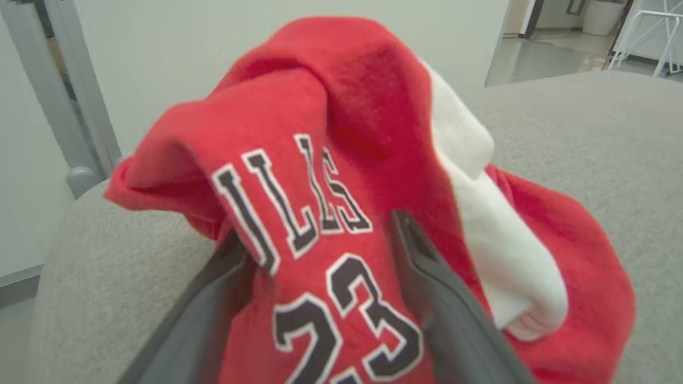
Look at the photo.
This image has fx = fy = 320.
Distance of point column 161, row 232 relative to the seat @ column 645, row 173?
About 0.385 m.
distance from camera to point column 623, row 125?
About 0.374 m.
Based on this photo, what's the distance between point column 123, row 125 and point column 506, row 128?
About 0.530 m.
Depth to the seat @ column 645, row 173, please.
About 0.280 m.
In this picture, how far from the camera is point column 161, row 232?
About 0.195 m.
